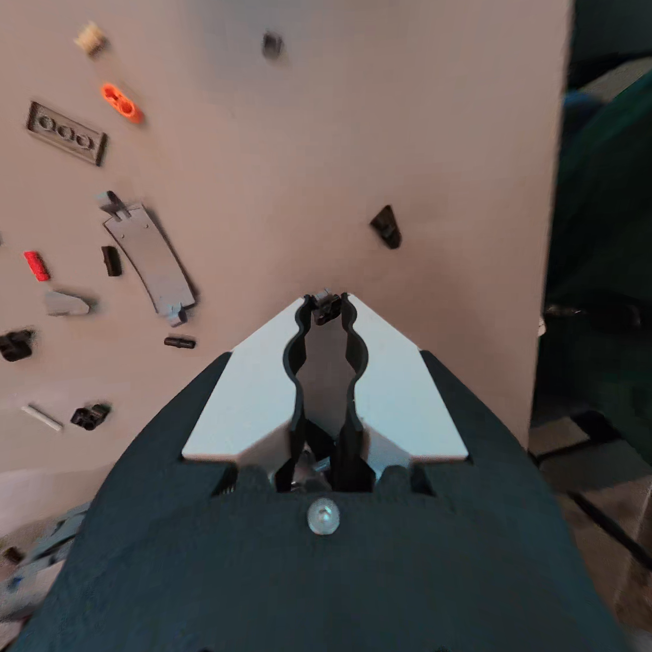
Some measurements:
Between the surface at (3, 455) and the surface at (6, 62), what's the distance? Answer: I get 0.217 metres.
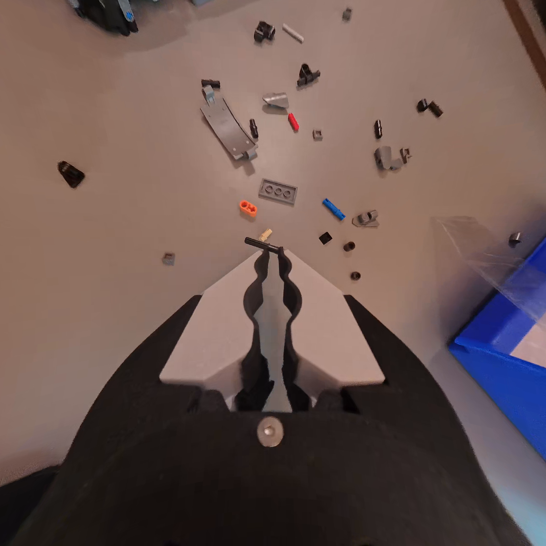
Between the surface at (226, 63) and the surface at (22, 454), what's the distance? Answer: I get 0.346 metres.
